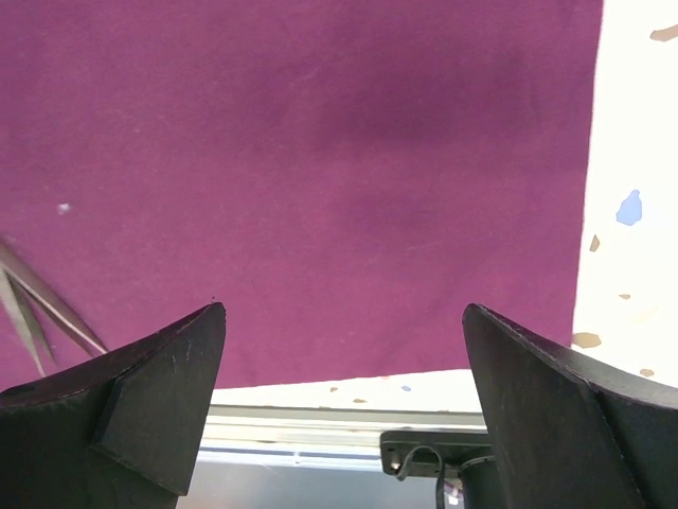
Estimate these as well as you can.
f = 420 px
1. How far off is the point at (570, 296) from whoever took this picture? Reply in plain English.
About 23.2 centimeters.
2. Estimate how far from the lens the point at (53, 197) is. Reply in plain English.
About 21.9 centimeters from the camera.
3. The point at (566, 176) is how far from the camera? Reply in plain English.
About 18.5 centimeters.
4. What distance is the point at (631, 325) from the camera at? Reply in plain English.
I'd say 24.7 centimeters.
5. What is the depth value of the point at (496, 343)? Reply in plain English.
Looks like 11.6 centimeters.
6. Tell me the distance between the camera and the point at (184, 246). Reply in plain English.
Maybe 23.5 centimeters.
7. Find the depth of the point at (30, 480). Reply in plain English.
About 6.1 centimeters.
